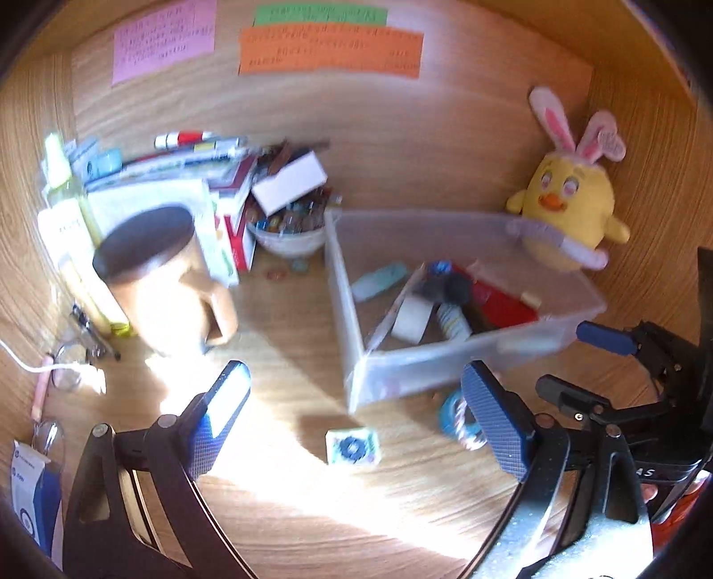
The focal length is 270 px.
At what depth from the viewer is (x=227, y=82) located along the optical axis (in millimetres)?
216

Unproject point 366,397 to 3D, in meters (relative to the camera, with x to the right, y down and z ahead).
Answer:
(0.007, 0.077, 0.182)

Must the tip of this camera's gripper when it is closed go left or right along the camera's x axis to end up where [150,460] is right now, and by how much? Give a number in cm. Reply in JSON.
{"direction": "left", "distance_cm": 5.6}

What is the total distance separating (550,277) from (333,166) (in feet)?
0.98

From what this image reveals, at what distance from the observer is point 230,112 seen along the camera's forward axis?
0.24 meters

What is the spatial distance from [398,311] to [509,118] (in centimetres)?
33.0

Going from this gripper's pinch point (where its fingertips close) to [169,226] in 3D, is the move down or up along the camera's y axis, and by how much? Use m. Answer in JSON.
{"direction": "up", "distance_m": 0.078}

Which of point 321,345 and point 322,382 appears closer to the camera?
point 322,382

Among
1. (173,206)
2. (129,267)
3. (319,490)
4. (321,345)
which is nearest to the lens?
(129,267)

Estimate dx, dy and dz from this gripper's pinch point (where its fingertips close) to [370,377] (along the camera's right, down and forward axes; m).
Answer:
(0.008, 0.017, 0.023)

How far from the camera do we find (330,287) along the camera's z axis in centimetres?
26.5

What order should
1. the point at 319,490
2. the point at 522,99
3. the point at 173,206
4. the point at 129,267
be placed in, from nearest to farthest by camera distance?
the point at 129,267, the point at 319,490, the point at 173,206, the point at 522,99

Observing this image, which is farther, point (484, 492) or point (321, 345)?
point (321, 345)

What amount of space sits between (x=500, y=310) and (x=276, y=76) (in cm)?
34.5

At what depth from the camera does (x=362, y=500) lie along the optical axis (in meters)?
0.14

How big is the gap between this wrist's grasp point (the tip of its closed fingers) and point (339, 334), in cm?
9.3

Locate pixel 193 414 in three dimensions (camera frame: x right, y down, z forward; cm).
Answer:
(-5.3, 4.1, 7.0)

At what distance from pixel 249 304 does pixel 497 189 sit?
39.4cm

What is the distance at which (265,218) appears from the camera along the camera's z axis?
267 millimetres

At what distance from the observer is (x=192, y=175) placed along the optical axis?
172mm

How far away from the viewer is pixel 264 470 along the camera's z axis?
15.2 cm

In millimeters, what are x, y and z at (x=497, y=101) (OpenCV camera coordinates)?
(192, -256, 273)

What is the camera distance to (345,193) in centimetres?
34.6

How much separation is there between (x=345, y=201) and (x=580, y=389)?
331 mm

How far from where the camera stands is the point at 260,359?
0.22 meters

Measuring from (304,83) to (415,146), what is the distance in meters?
0.16

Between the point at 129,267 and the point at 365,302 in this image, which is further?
the point at 365,302
